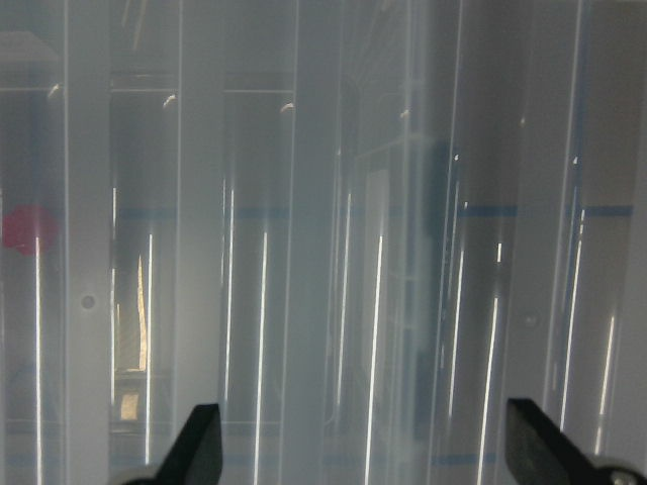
quick check: the spot at (x=565, y=459) or the spot at (x=589, y=444) closer to cam?
the spot at (x=565, y=459)
Depth estimate for the spot at (x=545, y=450), please. Measure in cm.
~11.9 cm
Measure the spot at (x=545, y=450) to the spot at (x=589, y=444), straight line. Measure in cm.
~41.7 cm
